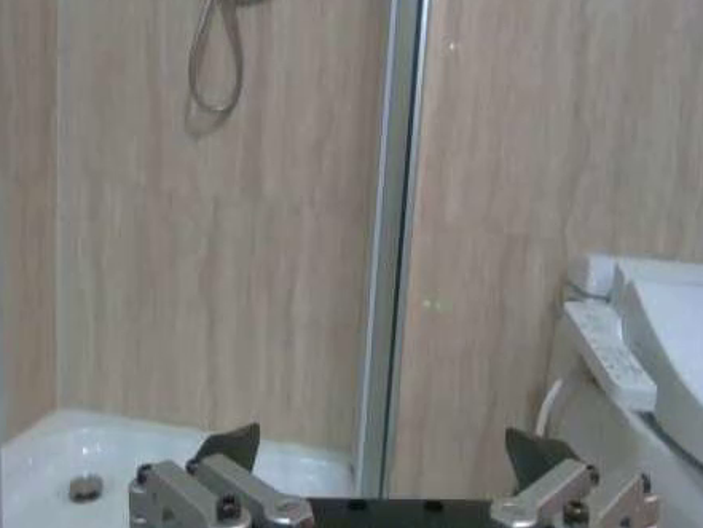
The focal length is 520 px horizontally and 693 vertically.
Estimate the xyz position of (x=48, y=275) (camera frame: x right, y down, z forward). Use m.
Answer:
(-0.723, 0.020, 1.247)

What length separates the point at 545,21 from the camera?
3.844 feet

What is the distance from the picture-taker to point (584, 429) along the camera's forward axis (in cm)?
92.7

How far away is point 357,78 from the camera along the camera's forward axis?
3.934 feet

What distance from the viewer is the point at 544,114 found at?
1.189 meters

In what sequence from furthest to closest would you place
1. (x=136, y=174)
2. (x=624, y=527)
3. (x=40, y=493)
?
1. (x=136, y=174)
2. (x=40, y=493)
3. (x=624, y=527)

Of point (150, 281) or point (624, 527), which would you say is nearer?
point (624, 527)

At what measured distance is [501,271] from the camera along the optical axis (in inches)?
48.09

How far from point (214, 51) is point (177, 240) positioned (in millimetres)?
342

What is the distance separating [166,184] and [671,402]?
3.513 feet

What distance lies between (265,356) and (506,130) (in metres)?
0.694

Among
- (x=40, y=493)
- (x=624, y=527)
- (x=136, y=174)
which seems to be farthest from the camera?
(x=136, y=174)

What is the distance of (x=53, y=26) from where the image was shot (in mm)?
1206

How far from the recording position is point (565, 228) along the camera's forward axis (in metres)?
1.206

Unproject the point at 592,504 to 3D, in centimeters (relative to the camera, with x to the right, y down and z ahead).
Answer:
(6.7, 5.0, 14.4)

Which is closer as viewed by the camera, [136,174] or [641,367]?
[641,367]

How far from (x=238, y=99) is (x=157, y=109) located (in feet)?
0.634

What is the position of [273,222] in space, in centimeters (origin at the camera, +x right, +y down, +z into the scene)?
(-18.4, -7.4, 123.5)

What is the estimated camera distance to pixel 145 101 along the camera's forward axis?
1226mm

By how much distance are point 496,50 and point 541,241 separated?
1.135 feet

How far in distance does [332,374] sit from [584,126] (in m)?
0.727

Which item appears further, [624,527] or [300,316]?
[300,316]

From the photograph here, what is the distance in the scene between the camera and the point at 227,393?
1.273 metres
